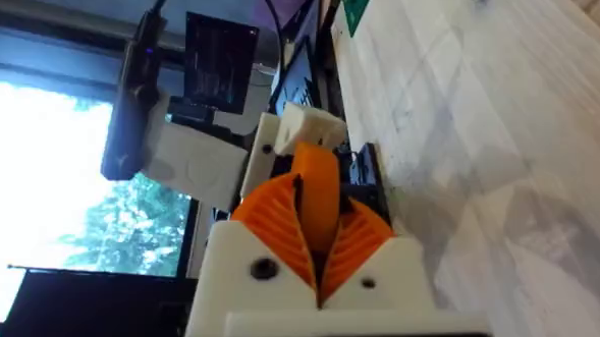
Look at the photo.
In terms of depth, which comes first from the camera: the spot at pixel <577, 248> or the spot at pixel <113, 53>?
The spot at pixel <577, 248>.

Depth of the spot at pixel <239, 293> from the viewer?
Approx. 12.9cm.

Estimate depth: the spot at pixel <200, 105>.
Approx. 214.5cm.

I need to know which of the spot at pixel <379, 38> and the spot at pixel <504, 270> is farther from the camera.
The spot at pixel <379, 38>.

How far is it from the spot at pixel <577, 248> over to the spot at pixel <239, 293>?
Approx. 21.4cm.

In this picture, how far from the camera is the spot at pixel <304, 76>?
Approx. 85.9cm.

